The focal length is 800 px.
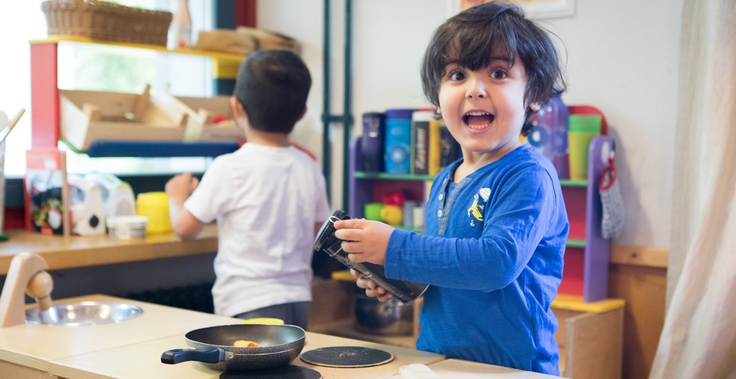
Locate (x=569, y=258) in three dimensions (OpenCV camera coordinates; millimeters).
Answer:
(696, 237, 2754)

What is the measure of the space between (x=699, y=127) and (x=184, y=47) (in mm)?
1884

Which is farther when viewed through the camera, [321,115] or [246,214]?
[321,115]

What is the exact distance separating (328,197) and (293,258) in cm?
126

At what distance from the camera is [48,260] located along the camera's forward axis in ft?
7.27

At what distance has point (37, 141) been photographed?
272 centimetres

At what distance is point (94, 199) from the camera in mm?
2641

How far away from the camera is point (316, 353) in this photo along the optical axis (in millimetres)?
1446

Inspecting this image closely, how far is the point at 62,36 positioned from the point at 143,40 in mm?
295

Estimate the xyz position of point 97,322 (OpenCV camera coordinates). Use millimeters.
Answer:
(-617, 304, 1818)

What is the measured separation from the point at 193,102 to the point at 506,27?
76.1 inches

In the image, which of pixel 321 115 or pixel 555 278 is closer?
pixel 555 278

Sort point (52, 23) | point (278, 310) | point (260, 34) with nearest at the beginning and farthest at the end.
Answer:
point (278, 310) → point (52, 23) → point (260, 34)

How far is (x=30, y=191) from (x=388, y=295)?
1686 mm

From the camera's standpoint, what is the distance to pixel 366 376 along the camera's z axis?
1311mm

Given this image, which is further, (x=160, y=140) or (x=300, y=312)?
(x=160, y=140)

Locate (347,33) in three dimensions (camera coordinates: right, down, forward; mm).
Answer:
(-86, -653, 3344)

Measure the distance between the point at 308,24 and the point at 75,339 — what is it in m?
2.19

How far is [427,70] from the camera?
156cm

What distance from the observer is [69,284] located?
9.04 ft

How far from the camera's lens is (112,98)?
2.87 m

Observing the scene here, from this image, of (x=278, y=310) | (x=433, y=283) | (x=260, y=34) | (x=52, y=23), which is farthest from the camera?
(x=260, y=34)

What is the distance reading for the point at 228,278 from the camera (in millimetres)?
2191
